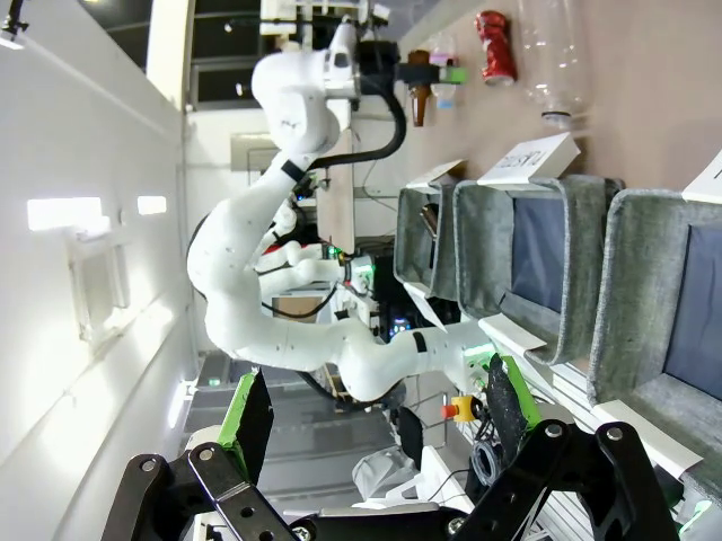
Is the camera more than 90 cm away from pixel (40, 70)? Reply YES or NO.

YES

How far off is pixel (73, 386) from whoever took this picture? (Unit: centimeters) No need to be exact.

207 cm

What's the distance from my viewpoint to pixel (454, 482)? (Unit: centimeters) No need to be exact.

102 cm

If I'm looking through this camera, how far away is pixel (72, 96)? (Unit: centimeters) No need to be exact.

214 cm

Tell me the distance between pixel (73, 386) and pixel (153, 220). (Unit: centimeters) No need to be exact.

240 cm

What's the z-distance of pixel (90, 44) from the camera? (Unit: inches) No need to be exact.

89 in

